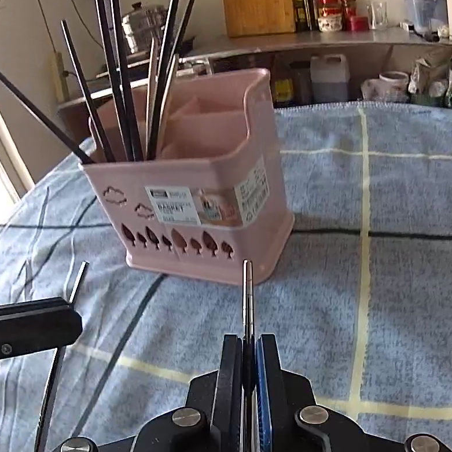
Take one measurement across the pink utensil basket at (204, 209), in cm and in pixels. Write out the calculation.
Real size ≈ 14.9 cm
Edges: (100, 201), (281, 170)
Apparent size = √((281 - 100)² + (201 - 170)²) = 184 px
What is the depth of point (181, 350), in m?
0.239
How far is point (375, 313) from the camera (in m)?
0.224
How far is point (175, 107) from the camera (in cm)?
29.0
